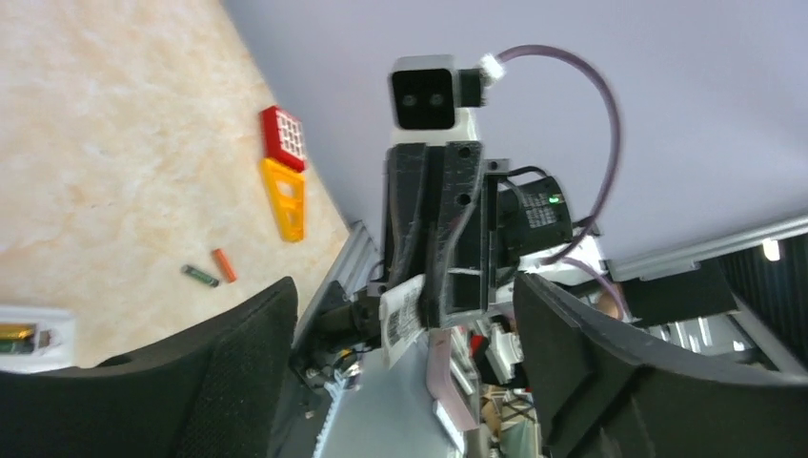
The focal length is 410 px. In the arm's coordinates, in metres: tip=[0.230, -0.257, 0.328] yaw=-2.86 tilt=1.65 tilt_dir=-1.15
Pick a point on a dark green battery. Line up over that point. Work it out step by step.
Dark green battery: at (203, 277)
Where the gripper would land: (397, 287)
Offset right in the image: about 0.083 m (measured parallel to the ground, though from here the point appears left of the landing spot)
Offset up in the image: about 0.208 m
Image right, in the arm's axes = (cos(yaw), sin(yaw)) = (cos(-2.86), sin(-2.86)) = (-0.961, -0.278)
Image up, in the arm's axes = (-sin(yaw), cos(yaw)) = (0.278, -0.961)
Move = offset right * image right + offset up * image up = 0.083 * (-0.961, -0.278) + 0.208 * (0.278, -0.961) = (-0.022, -0.223) m
Target = tip + move = (0.230, -0.257) + (-0.022, -0.223) = (0.208, -0.480) m
Length of the move = sqrt((-0.022)^2 + (-0.223)^2) = 0.224 m
Already lined up (within 0.02 m)? 0.224 >= 0.02, so no
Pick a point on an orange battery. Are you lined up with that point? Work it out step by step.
Orange battery: at (220, 257)
Where the gripper would land: (397, 287)
Offset right in the image: about 0.091 m (measured parallel to the ground, though from here the point appears left of the landing spot)
Offset up in the image: about 0.247 m
Image right, in the arm's axes = (cos(yaw), sin(yaw)) = (cos(-2.86), sin(-2.86)) = (-0.961, -0.278)
Image up, in the arm's axes = (-sin(yaw), cos(yaw)) = (0.278, -0.961)
Move = offset right * image right + offset up * image up = 0.091 * (-0.961, -0.278) + 0.247 * (0.278, -0.961) = (-0.019, -0.263) m
Target = tip + move = (0.230, -0.257) + (-0.019, -0.263) = (0.211, -0.520) m
Length of the move = sqrt((-0.019)^2 + (-0.263)^2) = 0.264 m
Lined up (within 0.02 m)? 0.264 >= 0.02, so no
